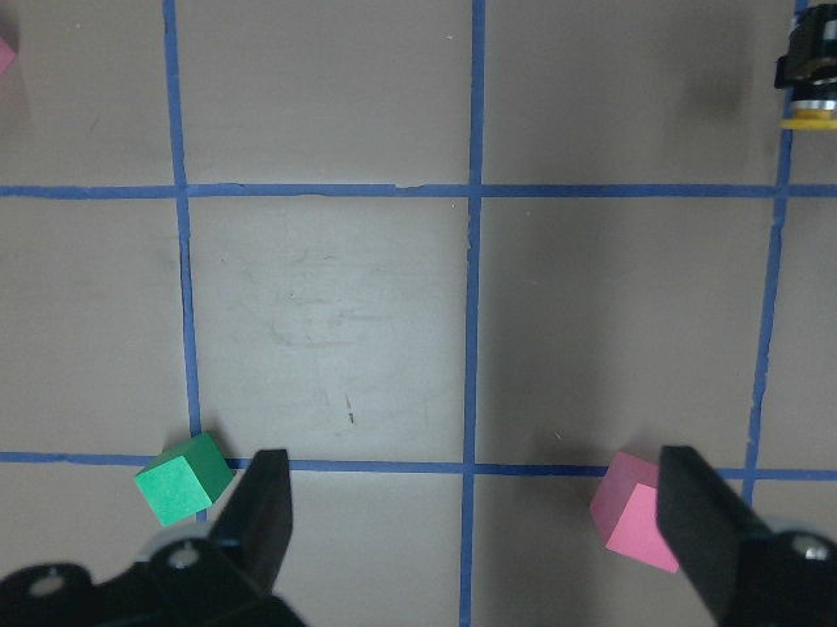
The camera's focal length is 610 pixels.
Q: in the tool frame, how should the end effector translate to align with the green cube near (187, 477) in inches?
Left by 8.4 inches; down by 6.4 inches.
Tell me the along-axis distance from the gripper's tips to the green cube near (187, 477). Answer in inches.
Approx. 11.9 inches.
